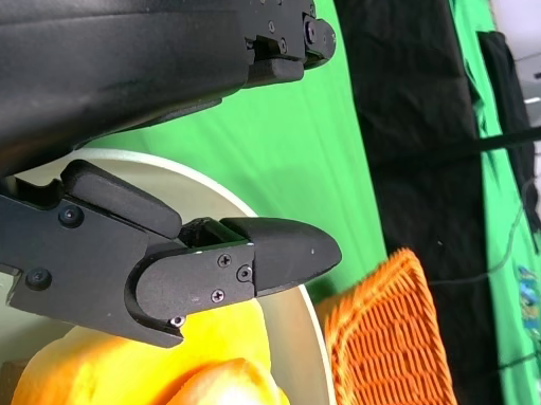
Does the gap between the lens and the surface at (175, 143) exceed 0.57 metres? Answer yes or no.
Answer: no
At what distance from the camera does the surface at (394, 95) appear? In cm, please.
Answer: 72.6
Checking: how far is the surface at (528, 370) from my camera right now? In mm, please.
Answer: 746
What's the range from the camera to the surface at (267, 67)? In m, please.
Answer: 0.137
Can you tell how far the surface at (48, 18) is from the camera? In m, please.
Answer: 0.068
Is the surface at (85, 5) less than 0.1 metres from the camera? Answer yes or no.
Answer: yes
